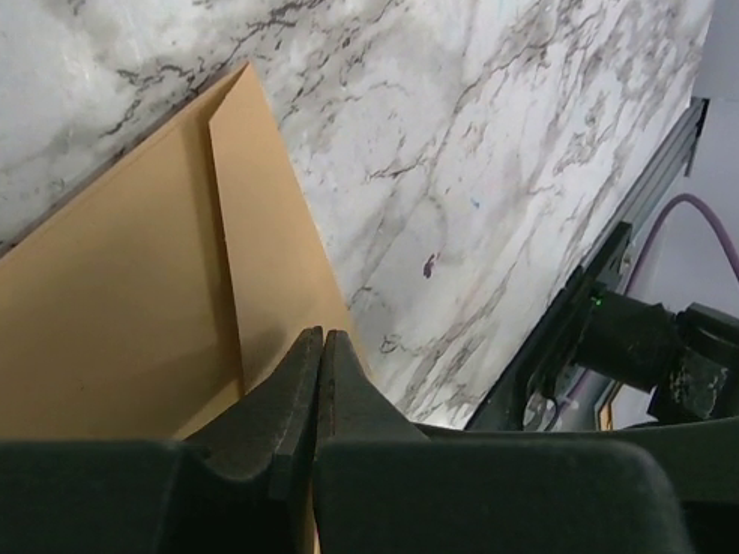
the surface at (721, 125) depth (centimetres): 60.5
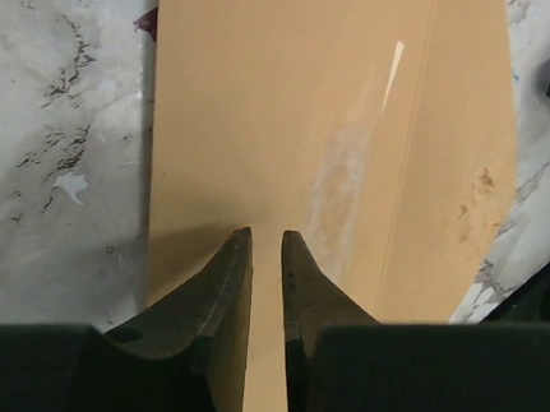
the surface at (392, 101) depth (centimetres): 18.7
